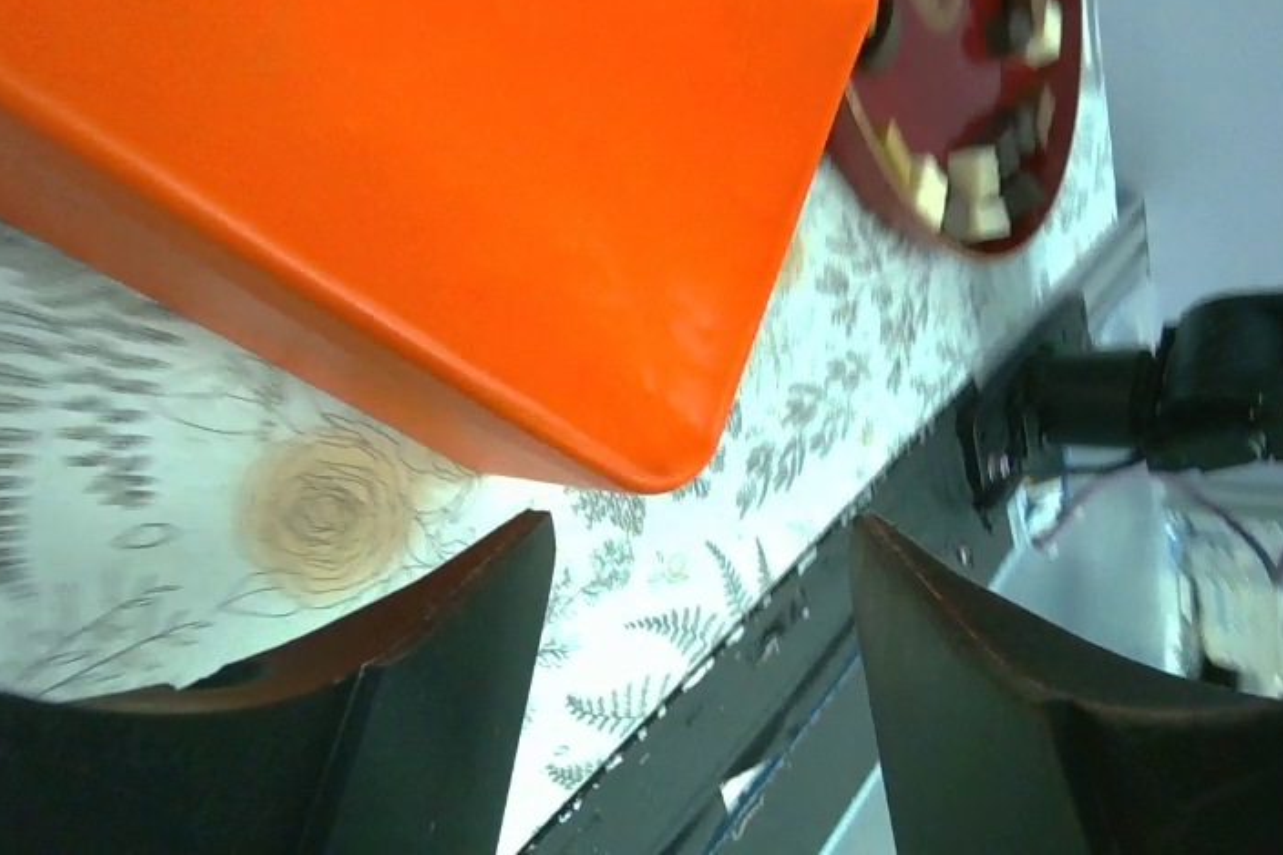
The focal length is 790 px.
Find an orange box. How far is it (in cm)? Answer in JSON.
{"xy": [454, 185], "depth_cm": 13.1}
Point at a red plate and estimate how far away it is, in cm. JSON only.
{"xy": [943, 88], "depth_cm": 38.3}
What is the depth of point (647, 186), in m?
0.16
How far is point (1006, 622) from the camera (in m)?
0.09
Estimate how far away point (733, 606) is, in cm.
28.7
